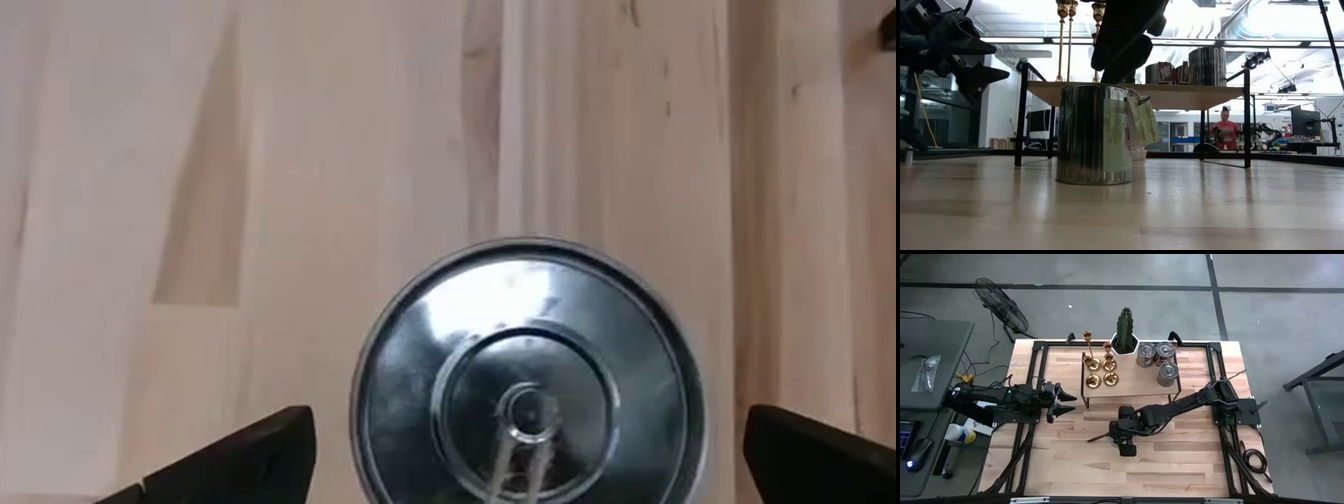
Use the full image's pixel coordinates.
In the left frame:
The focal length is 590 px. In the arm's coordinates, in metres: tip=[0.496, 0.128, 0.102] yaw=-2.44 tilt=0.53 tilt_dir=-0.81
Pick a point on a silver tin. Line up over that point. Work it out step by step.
Silver tin: pixel (524, 415)
Where the gripper would land: (539, 428)
Error right in the picture ≈ -0.003 m
Error up in the picture ≈ 0.003 m
Picture right, in the arm's axes = (cos(yaw), sin(yaw)) = (cos(-2.44), sin(-2.44)) = (-0.764, -0.645)
Picture up, in the arm's axes = (-sin(yaw), cos(yaw)) = (0.645, -0.764)
Move = error right · picture right + error up · picture up = -0.003 · (-0.764, -0.645) + 0.003 · (0.645, -0.764) = (0.004, 0.000) m
New position = tip + move = (0.496, 0.128) + (0.004, 0.000) = (0.500, 0.128) m
Distance to move = √(0.004² + 0.000²) = 0.004 m
Lined up to begin with (within 0.02 m)? 0.004 < 0.02, so yes
